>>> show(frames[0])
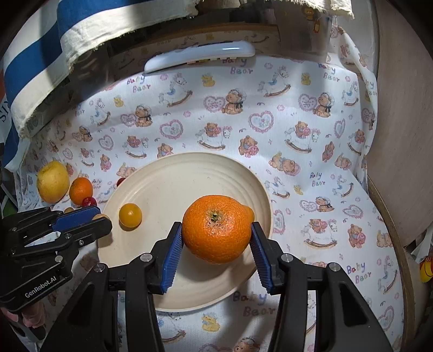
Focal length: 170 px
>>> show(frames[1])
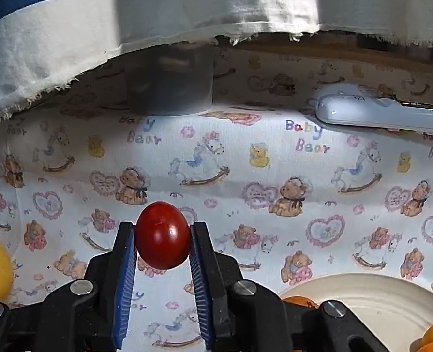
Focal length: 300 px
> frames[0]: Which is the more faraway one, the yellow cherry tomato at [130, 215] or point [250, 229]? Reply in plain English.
When the yellow cherry tomato at [130, 215] and point [250, 229] are compared by camera distance, the farther is the yellow cherry tomato at [130, 215].
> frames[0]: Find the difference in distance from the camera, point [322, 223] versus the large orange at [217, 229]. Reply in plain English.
How much farther point [322, 223] is than the large orange at [217, 229] from the camera: 2.7 in.
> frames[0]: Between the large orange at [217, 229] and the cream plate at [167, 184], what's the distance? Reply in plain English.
Measured in 3D, the distance from the large orange at [217, 229] to the cream plate at [167, 184] is 5.4 in.
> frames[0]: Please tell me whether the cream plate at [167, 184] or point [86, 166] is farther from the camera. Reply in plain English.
In terms of distance to the camera, between the cream plate at [167, 184] and point [86, 166] the larger belongs to point [86, 166].
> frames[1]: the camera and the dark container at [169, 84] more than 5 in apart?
yep
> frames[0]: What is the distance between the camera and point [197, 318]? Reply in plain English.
Measured from the camera, point [197, 318] is 4.3 in away.
